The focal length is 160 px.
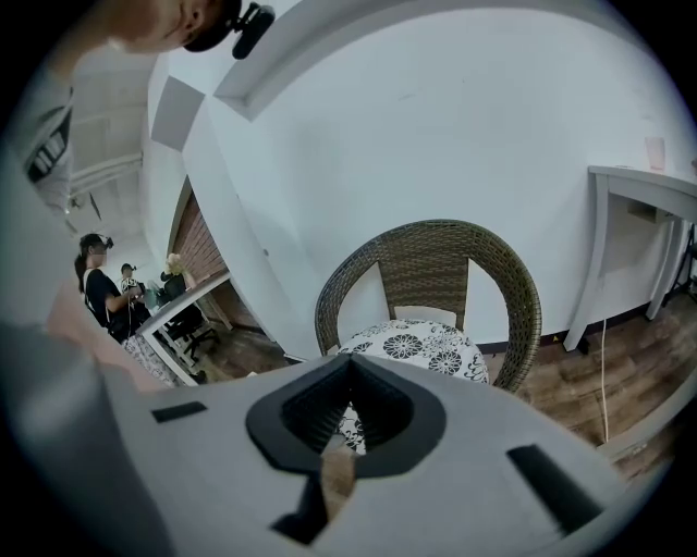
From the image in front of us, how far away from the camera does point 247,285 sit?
2.448 ft

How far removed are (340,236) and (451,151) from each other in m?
0.459

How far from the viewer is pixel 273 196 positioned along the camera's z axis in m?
0.613

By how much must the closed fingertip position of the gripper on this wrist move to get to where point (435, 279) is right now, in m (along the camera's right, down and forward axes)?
(0.251, -0.038, 0.337)

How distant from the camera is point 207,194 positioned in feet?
1.835

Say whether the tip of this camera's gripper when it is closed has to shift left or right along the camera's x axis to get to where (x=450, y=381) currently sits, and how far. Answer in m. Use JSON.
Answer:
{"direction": "right", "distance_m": 0.056}

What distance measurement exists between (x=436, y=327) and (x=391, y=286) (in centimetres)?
19.1

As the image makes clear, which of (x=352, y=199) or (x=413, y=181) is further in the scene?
(x=352, y=199)

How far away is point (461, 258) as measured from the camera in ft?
1.222

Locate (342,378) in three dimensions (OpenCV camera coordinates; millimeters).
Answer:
(-5, 63, 89)

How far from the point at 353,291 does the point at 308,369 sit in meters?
0.626

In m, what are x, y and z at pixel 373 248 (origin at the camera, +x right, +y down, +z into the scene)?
(0.075, -0.084, 0.538)

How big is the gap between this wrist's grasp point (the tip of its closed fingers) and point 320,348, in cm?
41.3

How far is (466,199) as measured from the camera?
1.287 ft

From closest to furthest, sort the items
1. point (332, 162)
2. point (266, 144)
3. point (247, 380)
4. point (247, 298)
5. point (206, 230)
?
point (247, 380)
point (332, 162)
point (266, 144)
point (247, 298)
point (206, 230)

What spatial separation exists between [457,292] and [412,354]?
0.207 m

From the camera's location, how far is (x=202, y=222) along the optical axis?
1.060 m

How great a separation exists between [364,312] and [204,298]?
2367 mm

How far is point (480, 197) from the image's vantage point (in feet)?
1.218

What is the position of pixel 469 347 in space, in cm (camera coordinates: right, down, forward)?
(29.9, 18.5, 33.8)

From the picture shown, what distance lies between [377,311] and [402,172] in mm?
550

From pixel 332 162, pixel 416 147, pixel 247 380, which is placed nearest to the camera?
pixel 247 380

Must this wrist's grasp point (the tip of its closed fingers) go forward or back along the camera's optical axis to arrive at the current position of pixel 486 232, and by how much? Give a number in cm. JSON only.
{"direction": "forward", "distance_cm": 19.0}

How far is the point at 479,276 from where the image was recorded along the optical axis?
1.534 ft

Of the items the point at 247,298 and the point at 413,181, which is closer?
the point at 413,181

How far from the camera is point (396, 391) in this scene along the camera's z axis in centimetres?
6.5

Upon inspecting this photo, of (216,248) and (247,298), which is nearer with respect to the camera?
(247,298)
